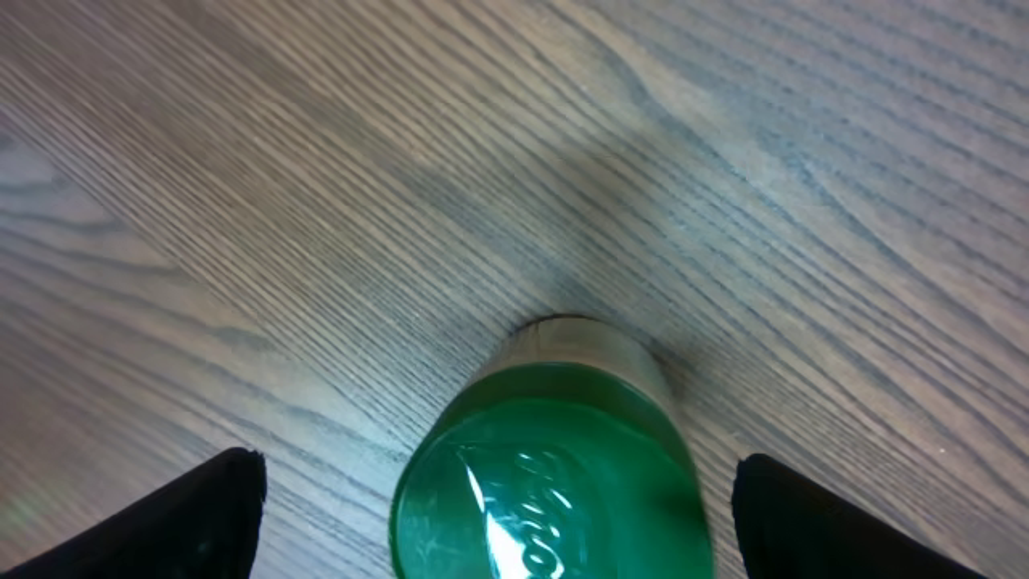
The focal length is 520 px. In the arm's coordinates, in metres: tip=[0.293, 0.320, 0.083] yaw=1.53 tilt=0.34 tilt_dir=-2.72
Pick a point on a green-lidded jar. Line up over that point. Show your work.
Green-lidded jar: pixel (549, 491)
Going straight down, the gripper lands at: (509, 479)
Offset right in the picture ≈ 0.008 m
Offset up in the picture ≈ -0.001 m
Picture right, in the arm's axes = (cos(yaw), sin(yaw)) = (cos(1.53), sin(1.53)) = (0.041, 0.999)
Picture up, in the arm's axes = (-sin(yaw), cos(yaw)) = (-0.999, 0.041)
Move = offset right × picture right + offset up × picture up = 0.008 × (0.041, 0.999) + (-0.001) × (-0.999, 0.041) = (0.001, 0.008) m
Goal = tip + move = (0.293, 0.320) + (0.001, 0.008) = (0.294, 0.328) m
Length of the move = √(0.001² + 0.008²) = 0.008 m
Lined up before moving (within 0.02 m)? 0.008 < 0.02, so yes
